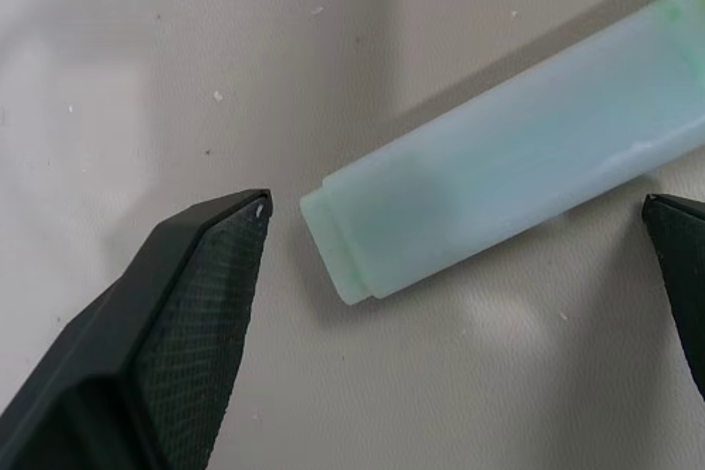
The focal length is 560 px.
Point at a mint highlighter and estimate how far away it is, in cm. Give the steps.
Position in the image: (537, 147)
Opposite edges: (579, 42), (646, 170)
Size in pixels = sqrt((646 - 579)^2 + (170 - 42)^2) = 144 px
True size: about 2.4 cm
Distance = focal length * true size / size in pixels = 560 * 2.4 / 144 = 9.3 cm
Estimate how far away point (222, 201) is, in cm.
9.0
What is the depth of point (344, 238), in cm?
9.7
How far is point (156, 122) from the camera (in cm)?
12.3
